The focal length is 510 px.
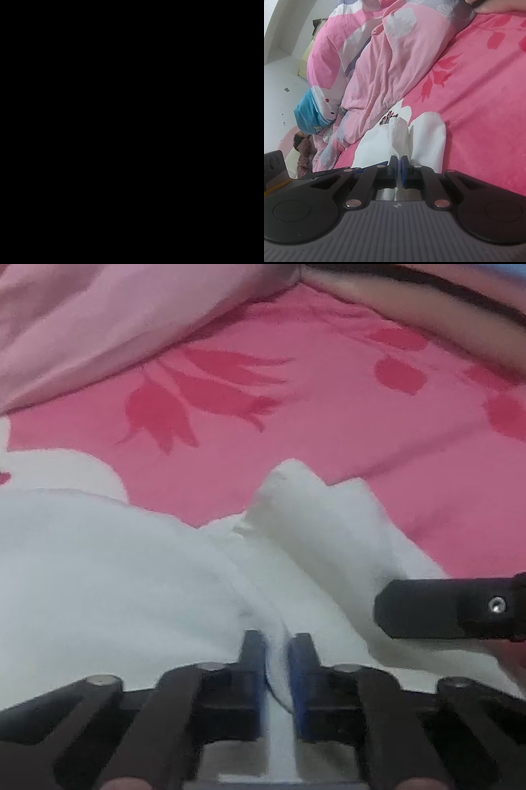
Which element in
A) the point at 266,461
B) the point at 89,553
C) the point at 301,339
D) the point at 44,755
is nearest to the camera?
the point at 44,755

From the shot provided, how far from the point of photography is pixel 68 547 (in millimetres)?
175

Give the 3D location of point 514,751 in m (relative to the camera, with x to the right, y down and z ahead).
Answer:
(0.039, 0.035, 0.066)

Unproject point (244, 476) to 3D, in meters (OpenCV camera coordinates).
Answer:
(-0.009, -0.026, 0.258)

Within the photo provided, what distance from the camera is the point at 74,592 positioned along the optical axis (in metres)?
0.163

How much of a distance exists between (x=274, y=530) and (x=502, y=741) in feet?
0.441

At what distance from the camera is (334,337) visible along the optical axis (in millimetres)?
381

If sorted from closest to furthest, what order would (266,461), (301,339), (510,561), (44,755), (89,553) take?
(44,755) → (89,553) → (510,561) → (266,461) → (301,339)

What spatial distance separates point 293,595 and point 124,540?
0.214 ft

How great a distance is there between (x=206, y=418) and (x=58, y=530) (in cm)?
14.1

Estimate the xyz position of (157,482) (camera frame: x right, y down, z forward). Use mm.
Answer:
(-54, -23, 254)

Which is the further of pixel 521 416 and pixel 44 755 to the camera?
pixel 521 416

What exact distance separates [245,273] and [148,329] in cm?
10.2

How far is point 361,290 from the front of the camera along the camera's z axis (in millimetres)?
417

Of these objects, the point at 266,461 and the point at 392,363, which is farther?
the point at 392,363

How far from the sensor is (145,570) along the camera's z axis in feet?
0.583

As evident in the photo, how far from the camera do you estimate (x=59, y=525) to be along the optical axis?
0.586ft

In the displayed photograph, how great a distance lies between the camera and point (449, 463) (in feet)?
0.894

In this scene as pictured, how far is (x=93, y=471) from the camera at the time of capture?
0.847ft

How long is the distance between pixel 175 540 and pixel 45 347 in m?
0.202

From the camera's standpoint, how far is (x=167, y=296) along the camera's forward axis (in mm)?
337

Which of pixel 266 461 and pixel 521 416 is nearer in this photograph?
pixel 266 461

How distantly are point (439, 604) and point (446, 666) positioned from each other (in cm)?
2.3
